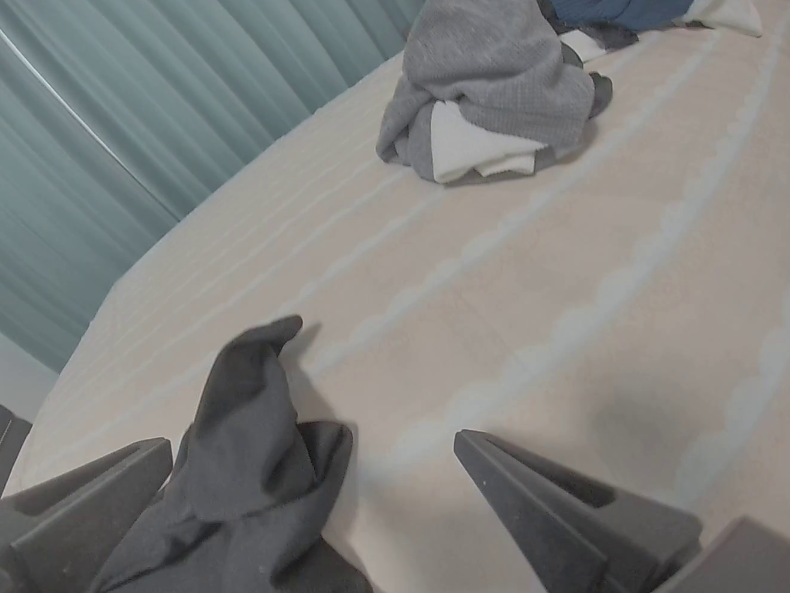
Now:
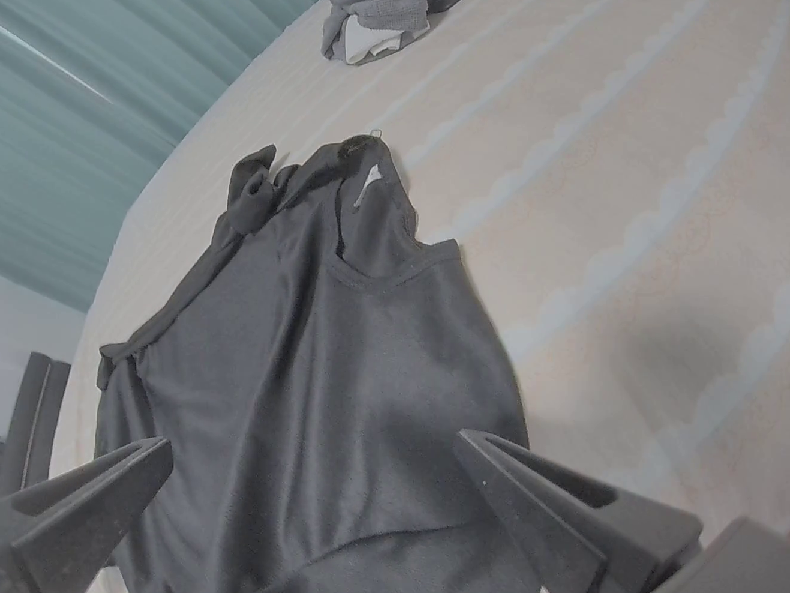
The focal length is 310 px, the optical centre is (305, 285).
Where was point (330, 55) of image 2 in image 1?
[389, 157]
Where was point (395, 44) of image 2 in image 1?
[525, 165]
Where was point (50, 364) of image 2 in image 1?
[11, 419]
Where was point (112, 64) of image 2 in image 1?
[127, 120]
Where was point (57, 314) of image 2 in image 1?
[28, 367]
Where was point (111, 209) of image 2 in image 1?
[102, 272]
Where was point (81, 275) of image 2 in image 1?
[60, 333]
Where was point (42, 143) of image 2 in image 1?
[41, 188]
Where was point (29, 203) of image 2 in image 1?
[18, 246]
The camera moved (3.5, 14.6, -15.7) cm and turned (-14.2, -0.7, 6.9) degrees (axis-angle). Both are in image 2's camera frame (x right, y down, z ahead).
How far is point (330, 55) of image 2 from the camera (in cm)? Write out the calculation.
Match in image 1: (389, 157)
Lens distortion: too large to triangulate
Depth: about 43.4 cm
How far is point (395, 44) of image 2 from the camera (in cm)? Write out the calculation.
Match in image 1: (525, 165)
Lens distortion: too large to triangulate
Depth: about 30.3 cm
